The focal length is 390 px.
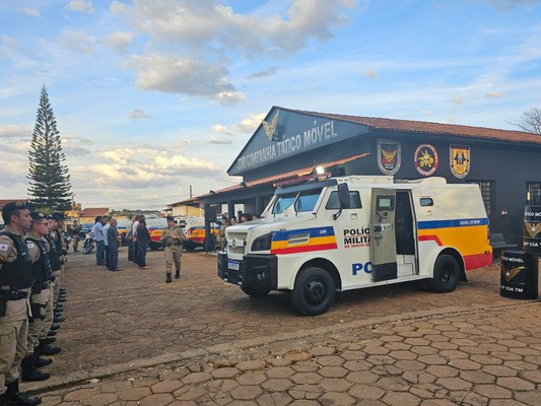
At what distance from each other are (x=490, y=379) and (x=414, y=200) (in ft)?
14.5

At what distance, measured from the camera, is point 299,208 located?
7.39 meters

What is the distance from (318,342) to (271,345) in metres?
0.62

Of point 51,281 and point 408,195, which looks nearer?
point 51,281

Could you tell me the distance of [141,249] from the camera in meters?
13.6

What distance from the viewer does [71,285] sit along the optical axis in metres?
10.5

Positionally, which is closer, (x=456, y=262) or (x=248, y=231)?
(x=248, y=231)

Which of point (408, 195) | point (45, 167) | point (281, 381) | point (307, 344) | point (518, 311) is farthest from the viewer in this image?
point (45, 167)

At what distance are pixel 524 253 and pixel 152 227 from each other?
18.6 meters

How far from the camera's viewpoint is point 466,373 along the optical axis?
417 cm

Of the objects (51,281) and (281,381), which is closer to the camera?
(281,381)

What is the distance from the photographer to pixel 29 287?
3.96 metres

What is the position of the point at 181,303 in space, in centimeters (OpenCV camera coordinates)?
(-179, 202, 777)

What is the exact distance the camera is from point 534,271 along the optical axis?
7.30m

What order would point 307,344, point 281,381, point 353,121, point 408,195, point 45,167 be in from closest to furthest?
point 281,381 < point 307,344 < point 408,195 < point 353,121 < point 45,167

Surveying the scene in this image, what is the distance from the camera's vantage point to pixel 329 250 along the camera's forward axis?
22.3ft

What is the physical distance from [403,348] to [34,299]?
459cm

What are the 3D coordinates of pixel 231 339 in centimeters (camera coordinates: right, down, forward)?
(-54, 190, 541)

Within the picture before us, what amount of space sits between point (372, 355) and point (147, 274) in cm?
914

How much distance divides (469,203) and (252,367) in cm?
662

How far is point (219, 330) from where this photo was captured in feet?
19.2

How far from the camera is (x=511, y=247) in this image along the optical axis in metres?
14.9

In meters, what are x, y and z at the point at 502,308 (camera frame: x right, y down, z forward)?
(4.00, 1.81, 6.84)
